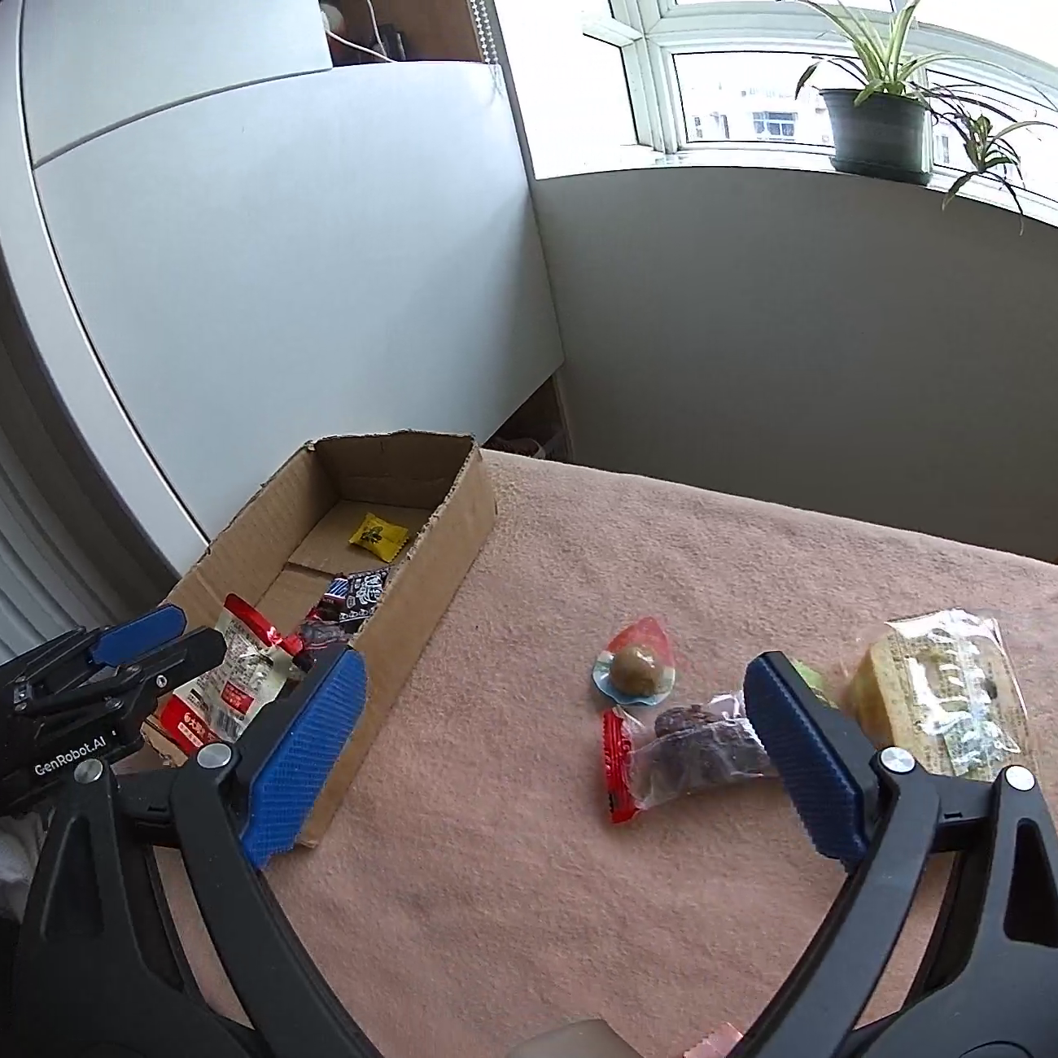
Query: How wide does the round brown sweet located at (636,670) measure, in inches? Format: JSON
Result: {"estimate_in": 1.0}
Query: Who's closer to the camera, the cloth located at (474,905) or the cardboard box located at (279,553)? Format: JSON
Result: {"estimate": "cloth"}
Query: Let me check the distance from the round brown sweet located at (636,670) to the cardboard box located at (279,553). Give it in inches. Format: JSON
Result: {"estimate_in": 11.0}
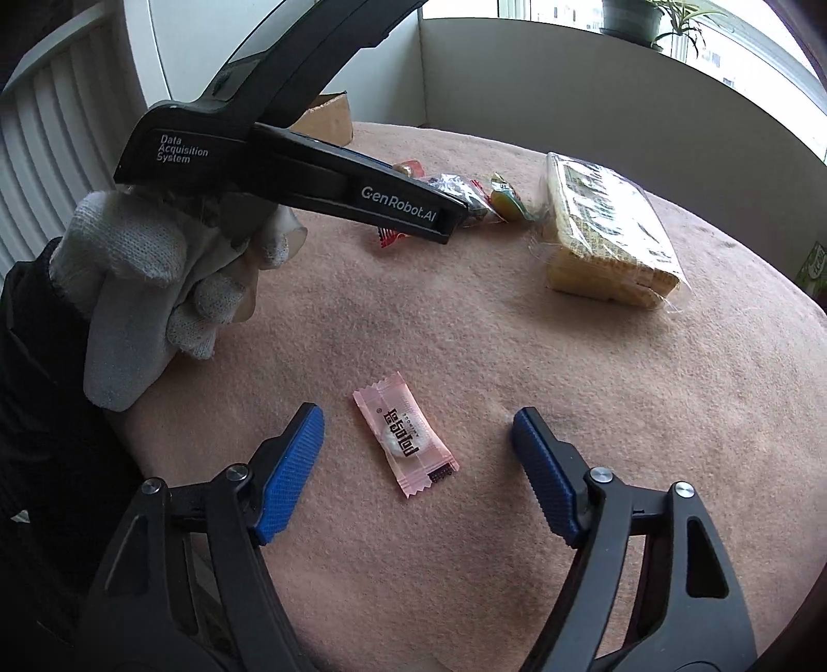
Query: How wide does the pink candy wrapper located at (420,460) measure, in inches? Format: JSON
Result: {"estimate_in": 0.8}
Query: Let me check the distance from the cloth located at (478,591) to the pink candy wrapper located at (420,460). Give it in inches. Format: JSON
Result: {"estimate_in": 2.2}
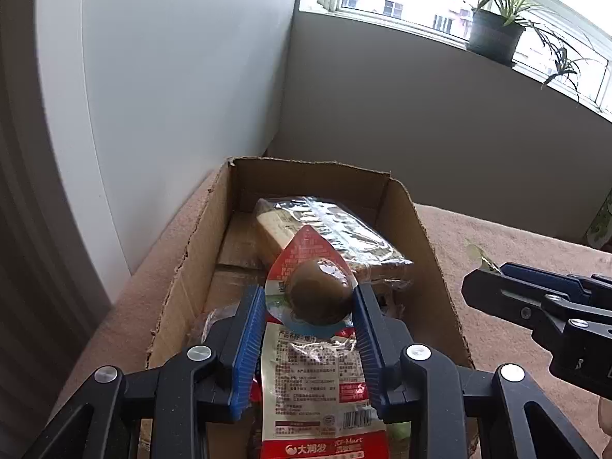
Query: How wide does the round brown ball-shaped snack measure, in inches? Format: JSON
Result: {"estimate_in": 1.0}
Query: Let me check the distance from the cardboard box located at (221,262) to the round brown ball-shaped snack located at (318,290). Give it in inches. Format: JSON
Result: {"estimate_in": 6.5}
